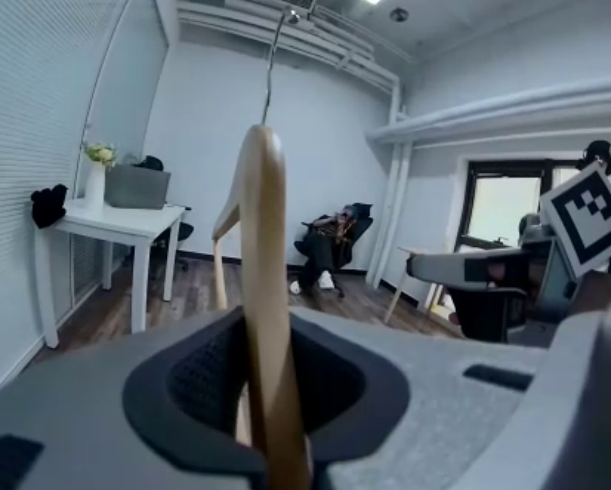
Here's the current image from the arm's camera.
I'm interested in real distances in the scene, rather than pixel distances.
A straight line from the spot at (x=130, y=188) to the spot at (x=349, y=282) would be 277 cm long.
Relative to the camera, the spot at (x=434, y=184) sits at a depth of 269 cm.
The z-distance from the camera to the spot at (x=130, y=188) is 95 cm.
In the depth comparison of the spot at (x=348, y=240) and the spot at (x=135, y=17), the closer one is the spot at (x=135, y=17).
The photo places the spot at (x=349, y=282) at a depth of 311 cm.
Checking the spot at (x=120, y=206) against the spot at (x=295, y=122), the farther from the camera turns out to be the spot at (x=295, y=122).
